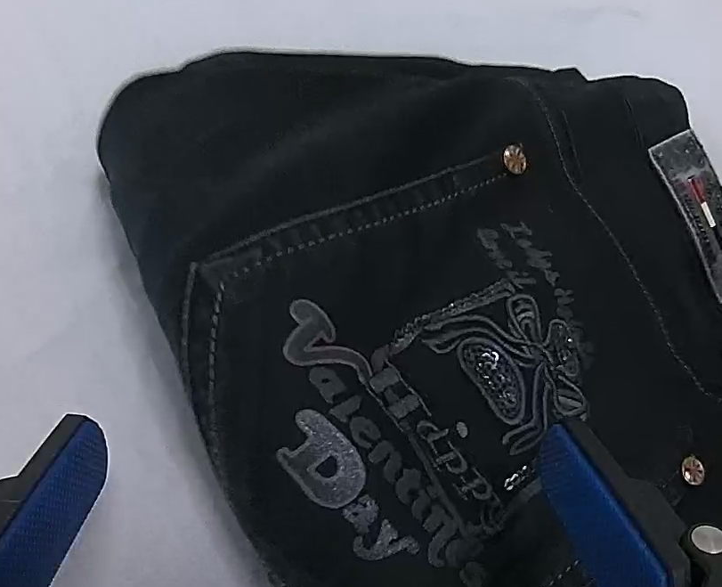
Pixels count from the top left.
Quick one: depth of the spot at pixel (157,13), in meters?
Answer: Somewhere near 0.234 meters.
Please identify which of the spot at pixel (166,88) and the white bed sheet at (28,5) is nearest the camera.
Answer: The spot at pixel (166,88), it seems.
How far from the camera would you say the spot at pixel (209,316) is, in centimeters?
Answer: 13.6 centimeters or so.
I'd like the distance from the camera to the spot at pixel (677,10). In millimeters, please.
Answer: Around 430 millimeters.
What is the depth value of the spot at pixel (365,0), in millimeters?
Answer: Estimated at 277 millimeters.
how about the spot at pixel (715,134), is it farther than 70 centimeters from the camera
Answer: no
